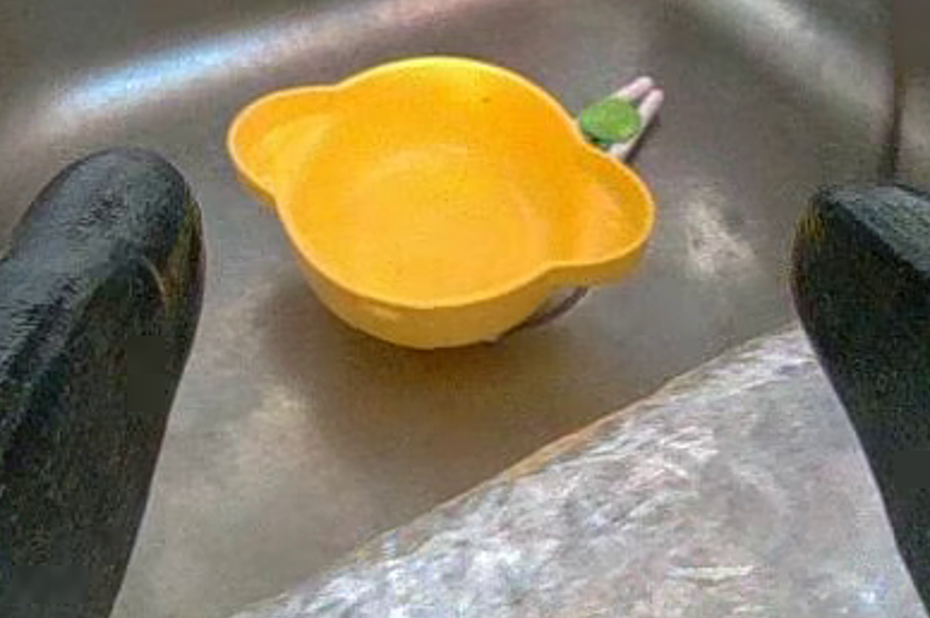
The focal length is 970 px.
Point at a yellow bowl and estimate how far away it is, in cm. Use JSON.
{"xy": [442, 195], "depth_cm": 34.2}
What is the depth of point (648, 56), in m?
0.454
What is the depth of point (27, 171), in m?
0.369
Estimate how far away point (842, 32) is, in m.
0.437
